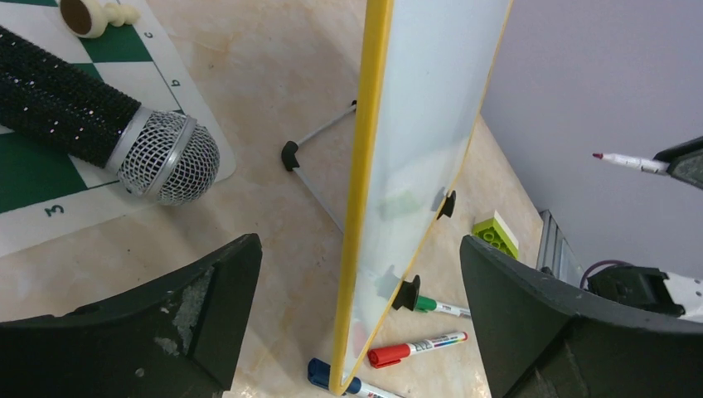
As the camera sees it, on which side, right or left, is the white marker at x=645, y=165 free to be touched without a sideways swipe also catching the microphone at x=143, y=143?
right

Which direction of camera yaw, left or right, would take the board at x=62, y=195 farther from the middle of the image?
right

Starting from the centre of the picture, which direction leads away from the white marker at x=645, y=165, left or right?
left

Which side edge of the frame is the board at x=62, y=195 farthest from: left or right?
right

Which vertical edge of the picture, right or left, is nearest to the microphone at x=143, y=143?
left

